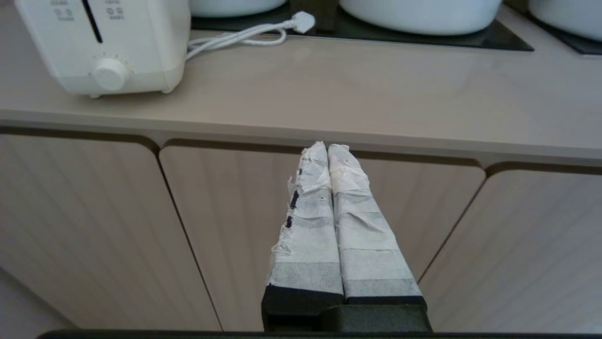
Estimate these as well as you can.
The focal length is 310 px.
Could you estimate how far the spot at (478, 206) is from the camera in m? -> 0.413
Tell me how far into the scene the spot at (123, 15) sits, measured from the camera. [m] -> 0.287
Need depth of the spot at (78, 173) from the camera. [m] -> 0.404
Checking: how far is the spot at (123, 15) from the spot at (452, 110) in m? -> 0.379
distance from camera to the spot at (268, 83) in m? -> 0.411
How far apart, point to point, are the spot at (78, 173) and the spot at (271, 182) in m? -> 0.257
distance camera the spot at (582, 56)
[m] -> 0.533
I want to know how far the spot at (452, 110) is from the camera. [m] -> 0.389
